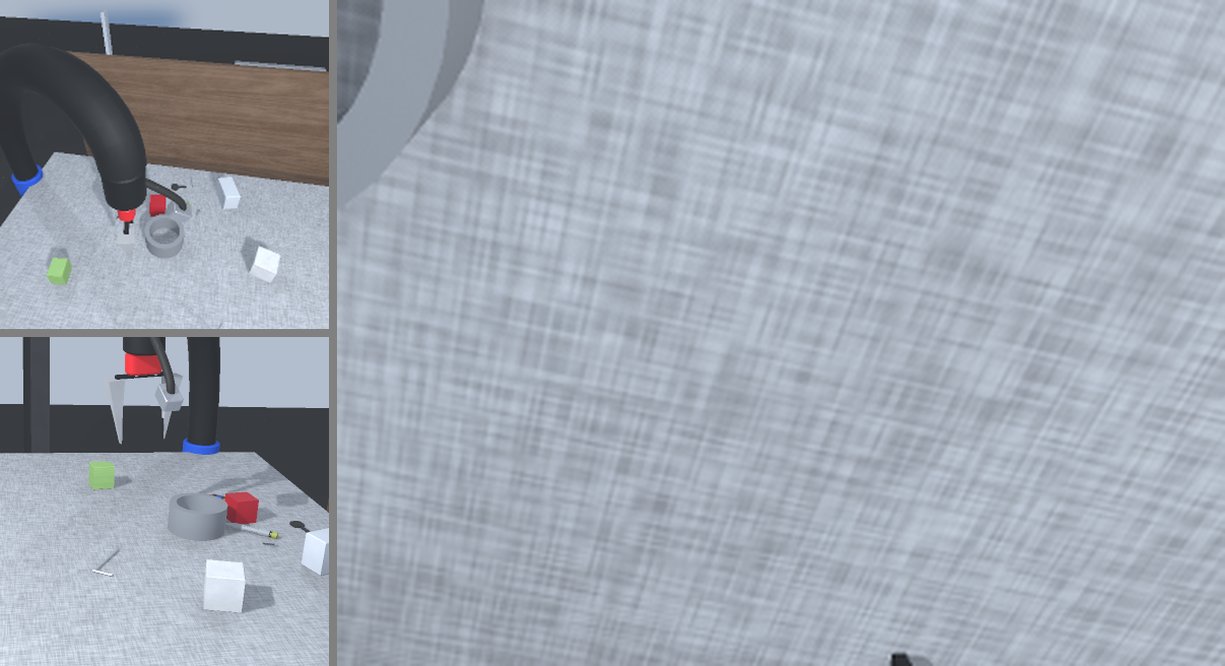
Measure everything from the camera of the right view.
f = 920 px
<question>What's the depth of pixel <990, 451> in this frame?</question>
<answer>276 mm</answer>
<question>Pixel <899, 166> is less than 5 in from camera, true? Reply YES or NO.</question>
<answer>NO</answer>
